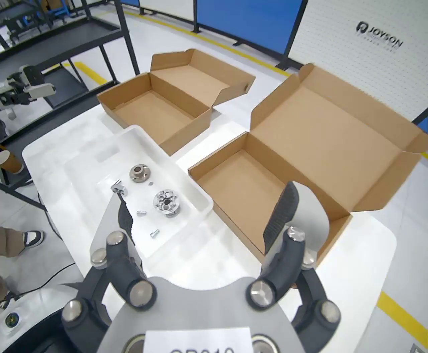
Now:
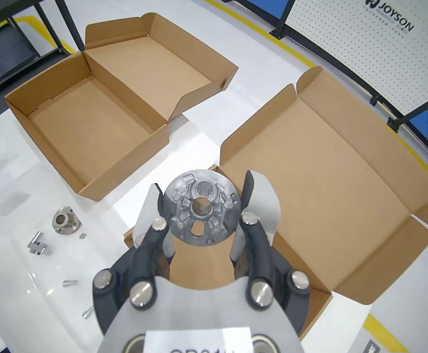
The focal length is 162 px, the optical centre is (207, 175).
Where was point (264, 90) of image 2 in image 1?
hidden
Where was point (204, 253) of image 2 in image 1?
[242, 195]
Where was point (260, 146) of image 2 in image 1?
[278, 118]
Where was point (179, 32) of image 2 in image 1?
[212, 59]
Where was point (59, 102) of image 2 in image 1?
[130, 104]
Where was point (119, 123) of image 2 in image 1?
[173, 116]
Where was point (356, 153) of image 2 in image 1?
[349, 115]
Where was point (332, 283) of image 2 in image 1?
[350, 205]
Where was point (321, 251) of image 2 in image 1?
[335, 183]
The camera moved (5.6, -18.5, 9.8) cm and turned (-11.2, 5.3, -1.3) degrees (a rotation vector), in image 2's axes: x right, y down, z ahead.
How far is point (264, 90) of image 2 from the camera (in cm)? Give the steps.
Same point in image 1: hidden, so can't triangulate
Estimated depth: about 124.1 cm
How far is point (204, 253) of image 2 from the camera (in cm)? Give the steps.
Same point in image 1: (242, 195)
Lens distortion: small
Without the rotation = (242, 195) rotated by (11.2, -5.3, 1.3) degrees = (226, 164)
Disparity in y = 164 - 253 = -89 px
Pixels from centre = 164 - 175 = -11 px
Depth = (focal length * move down - pixels from centre * move ahead) / disparity = (162 * (-18.5) - (-11) * 9.8) / (-89) = (-2997 - (-107.8)) / (-89) = -2889.2 / (-89) = 32.5 cm
